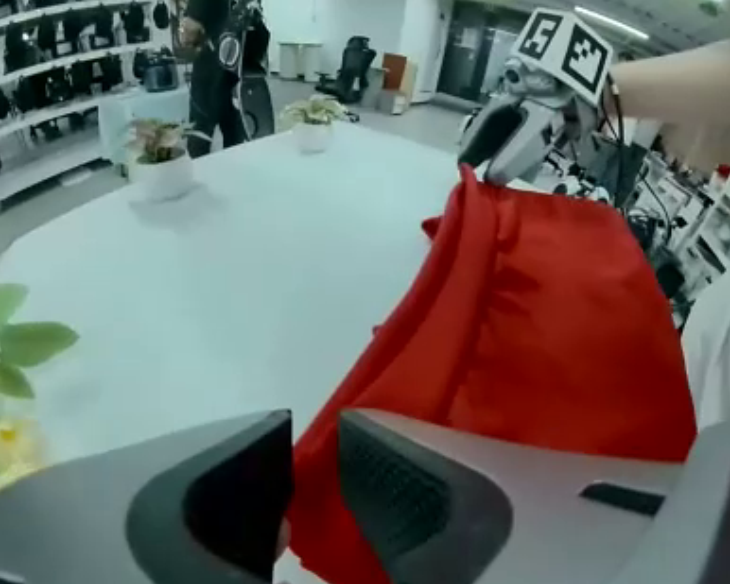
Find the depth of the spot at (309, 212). The camera is 10.8 in from the spot at (309, 212).
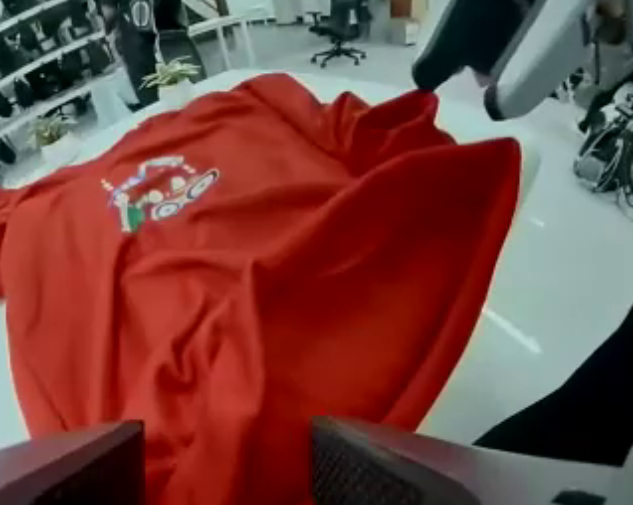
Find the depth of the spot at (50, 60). The camera is 65.5 in from the spot at (50, 60).
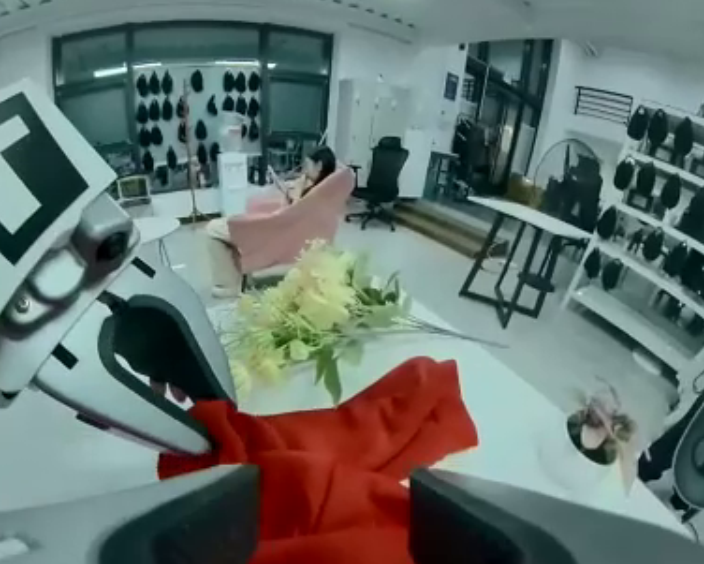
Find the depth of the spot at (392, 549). The camera is 5.0 in from the spot at (392, 549).
